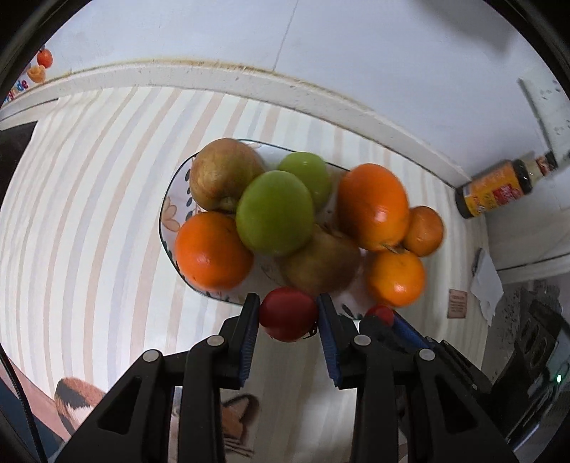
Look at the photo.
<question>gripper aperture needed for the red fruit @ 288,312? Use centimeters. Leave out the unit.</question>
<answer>3.0</answer>
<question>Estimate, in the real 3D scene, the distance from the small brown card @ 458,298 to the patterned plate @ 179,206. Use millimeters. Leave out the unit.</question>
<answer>423</answer>
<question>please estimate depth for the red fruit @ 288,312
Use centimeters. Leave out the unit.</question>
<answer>10.7</answer>
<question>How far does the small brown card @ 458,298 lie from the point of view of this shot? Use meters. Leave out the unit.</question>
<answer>0.280</answer>
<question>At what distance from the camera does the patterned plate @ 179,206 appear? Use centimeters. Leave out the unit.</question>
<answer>17.8</answer>
